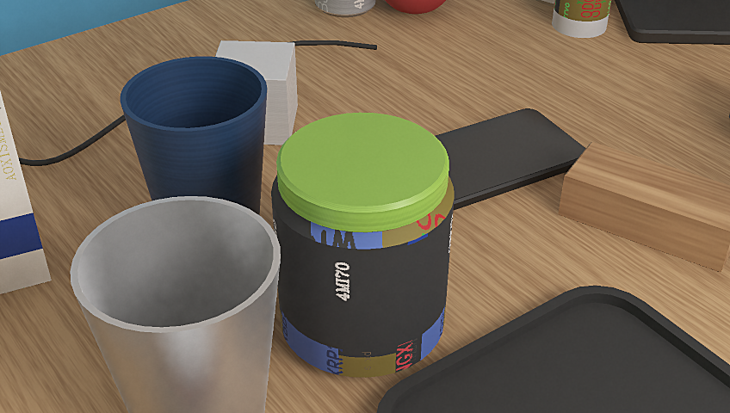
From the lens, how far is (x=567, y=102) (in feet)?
2.277

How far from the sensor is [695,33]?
76.0cm

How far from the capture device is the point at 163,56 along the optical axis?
2.453 feet

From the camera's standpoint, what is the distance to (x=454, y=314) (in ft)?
1.696

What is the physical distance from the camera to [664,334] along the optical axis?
498mm

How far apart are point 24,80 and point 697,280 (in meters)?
0.505

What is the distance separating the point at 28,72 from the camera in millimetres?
726

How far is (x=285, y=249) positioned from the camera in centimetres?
44.6

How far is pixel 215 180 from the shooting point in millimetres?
499

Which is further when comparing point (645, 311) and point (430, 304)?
point (645, 311)

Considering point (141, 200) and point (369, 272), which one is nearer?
point (369, 272)

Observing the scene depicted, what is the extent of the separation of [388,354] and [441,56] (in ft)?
1.140

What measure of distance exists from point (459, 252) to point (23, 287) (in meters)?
0.252

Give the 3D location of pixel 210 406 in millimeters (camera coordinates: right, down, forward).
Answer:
(-67, 86, 404)

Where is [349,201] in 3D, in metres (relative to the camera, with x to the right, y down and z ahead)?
(-0.007, -0.002, 0.415)

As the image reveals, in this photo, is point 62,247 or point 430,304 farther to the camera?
point 62,247

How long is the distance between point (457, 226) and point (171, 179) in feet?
0.593

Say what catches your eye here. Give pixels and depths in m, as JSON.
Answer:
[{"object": "cup", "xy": [180, 286], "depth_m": 0.453}]
